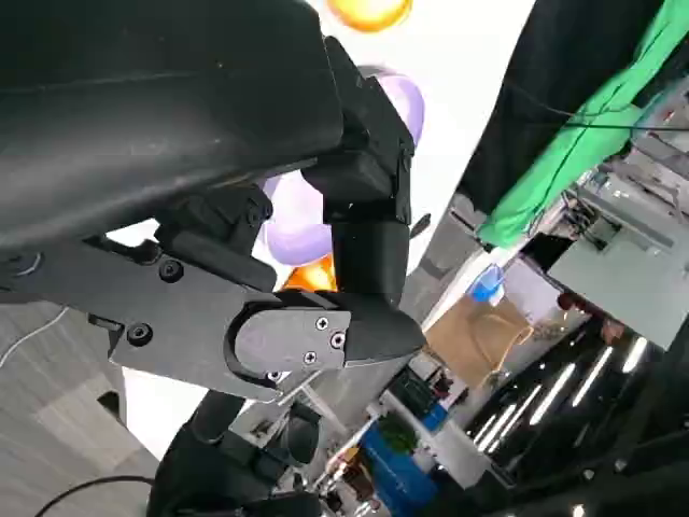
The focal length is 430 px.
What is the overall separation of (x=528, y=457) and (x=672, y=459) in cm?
160.0

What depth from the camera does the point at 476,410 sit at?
4.72 metres

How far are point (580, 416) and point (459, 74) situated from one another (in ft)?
14.54

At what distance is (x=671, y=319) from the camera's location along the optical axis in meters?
1.22

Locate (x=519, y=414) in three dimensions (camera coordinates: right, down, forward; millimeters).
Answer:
(1804, 1649, 4498)

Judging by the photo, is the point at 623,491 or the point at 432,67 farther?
the point at 623,491

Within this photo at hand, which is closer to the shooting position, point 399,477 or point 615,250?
point 615,250

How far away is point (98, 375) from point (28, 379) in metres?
0.23

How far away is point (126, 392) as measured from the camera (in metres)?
0.39

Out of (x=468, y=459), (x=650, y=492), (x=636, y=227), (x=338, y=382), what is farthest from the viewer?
(x=468, y=459)

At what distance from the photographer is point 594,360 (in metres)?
4.19

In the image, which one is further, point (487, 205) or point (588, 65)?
point (487, 205)

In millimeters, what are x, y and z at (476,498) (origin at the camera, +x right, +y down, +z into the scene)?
(1187, 2250, 3956)

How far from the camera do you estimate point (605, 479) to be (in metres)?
2.91

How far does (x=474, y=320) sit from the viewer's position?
58.93 inches

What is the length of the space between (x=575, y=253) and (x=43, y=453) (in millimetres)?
1897

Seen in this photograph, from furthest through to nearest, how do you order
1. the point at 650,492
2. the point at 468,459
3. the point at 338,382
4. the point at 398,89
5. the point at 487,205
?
the point at 468,459
the point at 338,382
the point at 650,492
the point at 487,205
the point at 398,89

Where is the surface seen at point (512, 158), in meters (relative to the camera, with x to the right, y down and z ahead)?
(0.315, -0.197, 0.820)

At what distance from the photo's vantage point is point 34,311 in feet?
3.36

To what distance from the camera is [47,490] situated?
1.61 m

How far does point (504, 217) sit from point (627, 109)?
316 millimetres

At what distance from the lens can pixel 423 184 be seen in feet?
2.00

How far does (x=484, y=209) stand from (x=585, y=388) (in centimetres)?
386.2
